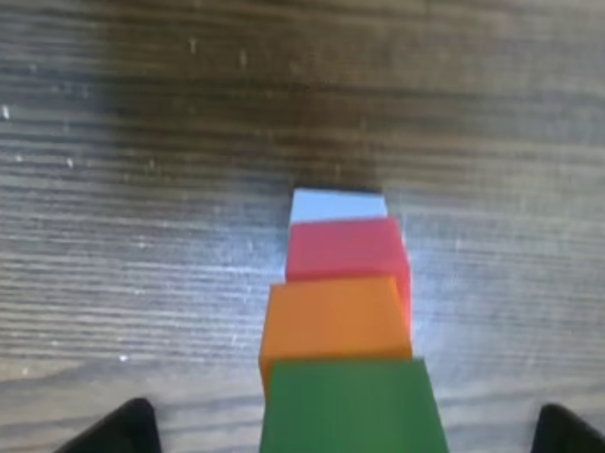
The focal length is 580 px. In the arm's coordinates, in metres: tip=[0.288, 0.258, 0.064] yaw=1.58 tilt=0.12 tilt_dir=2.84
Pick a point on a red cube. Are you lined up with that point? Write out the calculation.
Red cube: at (345, 248)
Where the gripper would land: (344, 431)
Offset right in the picture ≈ 0.000 m
Offset up in the picture ≈ 0.019 m
Picture right, in the arm's axes = (cos(yaw), sin(yaw)) = (cos(1.58), sin(1.58)) = (-0.009, 1.000)
Picture up, in the arm's axes = (-sin(yaw), cos(yaw)) = (-1.000, -0.009)
Move = offset right · picture right + offset up · picture up = 0.000 · (-0.009, 1.000) + 0.019 · (-1.000, -0.009) = (-0.019, 0.000) m
Goal = tip + move = (0.288, 0.258) + (-0.019, 0.000) = (0.269, 0.258) m
Distance to move = √((-0.019)² + 0.000²) = 0.019 m
Lined up (within 0.02 m)? 0.019 < 0.02, so yes
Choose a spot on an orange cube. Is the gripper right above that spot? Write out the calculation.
Orange cube: at (336, 319)
Where the gripper would land: (344, 431)
Offset right in the picture ≈ -0.002 m
Offset up in the picture ≈ 0.016 m
Picture right, in the arm's axes = (cos(yaw), sin(yaw)) = (cos(1.58), sin(1.58)) = (-0.009, 1.000)
Picture up, in the arm's axes = (-sin(yaw), cos(yaw)) = (-1.000, -0.009)
Move = offset right · picture right + offset up · picture up = -0.002 · (-0.009, 1.000) + 0.016 · (-1.000, -0.009) = (-0.016, -0.002) m
Goal = tip + move = (0.288, 0.258) + (-0.016, -0.002) = (0.272, 0.256) m
Distance to move = √((-0.016)² + (-0.002)²) = 0.016 m
Lined up (within 0.02 m)? 0.016 < 0.02, so yes
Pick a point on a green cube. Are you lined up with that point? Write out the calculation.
Green cube: at (354, 450)
Where the gripper would land: (344, 431)
Offset right in the picture ≈ 0.000 m
Offset up in the picture ≈ 0.011 m, ignoring height (the point only appears below the landing spot because of the viewpoint)
Picture right, in the arm's axes = (cos(yaw), sin(yaw)) = (cos(1.58), sin(1.58)) = (-0.009, 1.000)
Picture up, in the arm's axes = (-sin(yaw), cos(yaw)) = (-1.000, -0.009)
Move = offset right · picture right + offset up · picture up = 0.000 · (-0.009, 1.000) + 0.011 · (-1.000, -0.009) = (-0.011, 0.000) m
Goal = tip + move = (0.288, 0.258) + (-0.011, 0.000) = (0.277, 0.258) m
Distance to move = √((-0.011)² + 0.000²) = 0.011 m
Lined up (within 0.02 m)? 0.011 < 0.02, so yes
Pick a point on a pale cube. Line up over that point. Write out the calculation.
Pale cube: at (336, 206)
Where the gripper would land: (344, 431)
Offset right in the picture ≈ -0.001 m
Offset up in the picture ≈ 0.018 m
Picture right, in the arm's axes = (cos(yaw), sin(yaw)) = (cos(1.58), sin(1.58)) = (-0.009, 1.000)
Picture up, in the arm's axes = (-sin(yaw), cos(yaw)) = (-1.000, -0.009)
Move = offset right · picture right + offset up · picture up = -0.001 · (-0.009, 1.000) + 0.018 · (-1.000, -0.009) = (-0.018, -0.001) m
Goal = tip + move = (0.288, 0.258) + (-0.018, -0.001) = (0.270, 0.257) m
Distance to move = √((-0.018)² + (-0.001)²) = 0.018 m
Lined up already (within 0.02 m)? 0.018 < 0.02, so yes
